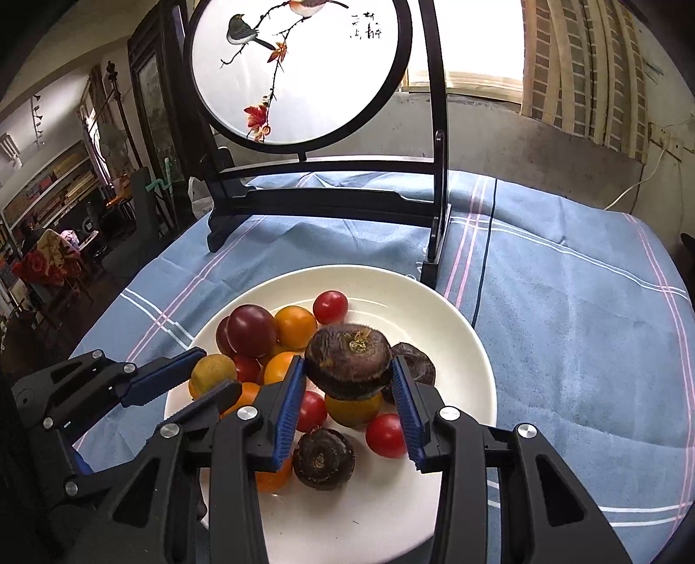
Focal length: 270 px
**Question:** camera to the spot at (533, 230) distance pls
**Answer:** approximately 305 mm

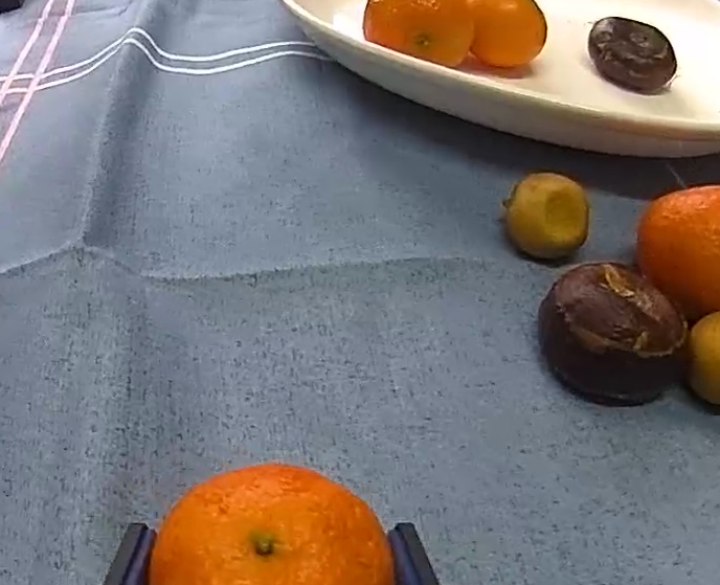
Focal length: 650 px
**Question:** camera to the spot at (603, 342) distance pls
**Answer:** approximately 148 mm

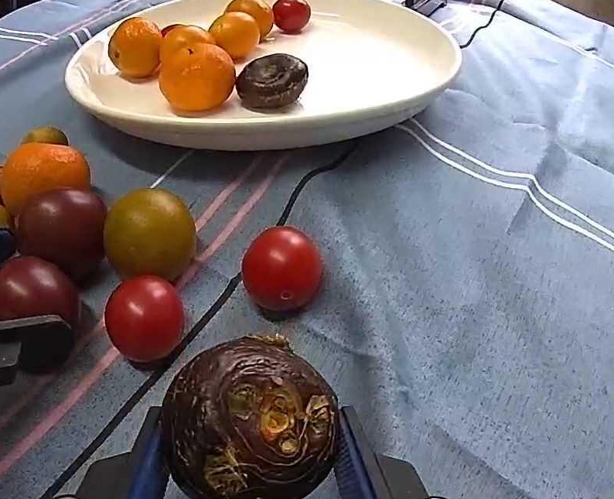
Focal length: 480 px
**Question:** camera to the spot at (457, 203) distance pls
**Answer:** approximately 225 mm

